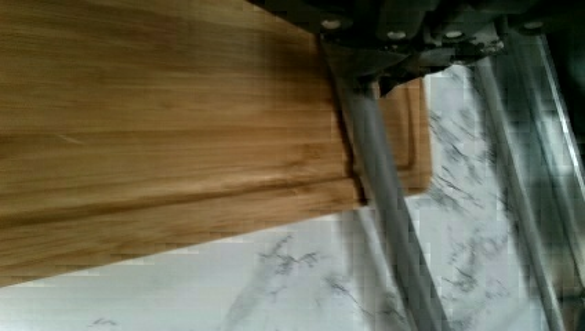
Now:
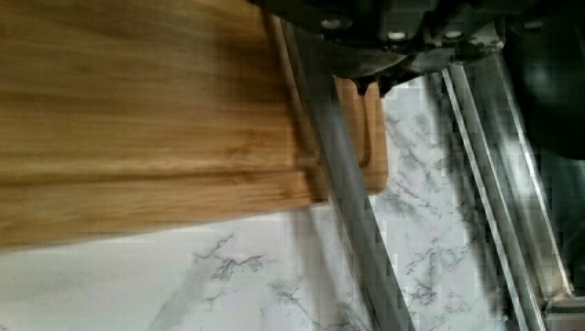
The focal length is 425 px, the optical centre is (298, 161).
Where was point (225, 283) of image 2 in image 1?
[286, 278]
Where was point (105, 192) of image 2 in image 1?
[190, 210]
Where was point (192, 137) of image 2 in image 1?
[257, 155]
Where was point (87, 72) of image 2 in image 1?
[171, 106]
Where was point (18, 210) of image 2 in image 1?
[126, 230]
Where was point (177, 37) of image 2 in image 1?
[241, 65]
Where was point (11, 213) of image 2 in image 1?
[121, 233]
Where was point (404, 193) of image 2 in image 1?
[448, 187]
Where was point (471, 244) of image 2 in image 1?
[513, 233]
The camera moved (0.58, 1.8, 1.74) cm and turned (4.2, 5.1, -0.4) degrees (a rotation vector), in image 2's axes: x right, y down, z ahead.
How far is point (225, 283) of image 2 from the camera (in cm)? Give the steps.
Same point in image 1: (286, 278)
Lens distortion: small
Without the rotation = (286, 278) rotated by (-4.2, -5.1, 0.4) degrees = (246, 313)
Parallax in y = 313 - 283 = 30 px
Pixels from centre = 313 - 161 = 152 px
Depth = (focal length * move down - pixels from centre * move ahead) / parallax = (425 * 1.8 - 152 * 1.74) / 30 = (765 - 264.48) / 30 = 500.52 / 30 = 16.7 cm
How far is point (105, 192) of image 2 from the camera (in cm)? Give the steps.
Same point in image 1: (190, 210)
Lens distortion: small
Without the rotation = (190, 210) rotated by (-4.2, -5.1, 0.4) degrees = (147, 243)
Parallax in y = 243 - 192 = 51 px
Pixels from centre = 243 - 161 = 82 px
Depth = (focal length * move down - pixels from centre * move ahead) / parallax = (425 * 1.8 - 82 * 1.74) / 51 = (765 - 142.68) / 51 = 622.32 / 51 = 12.2 cm
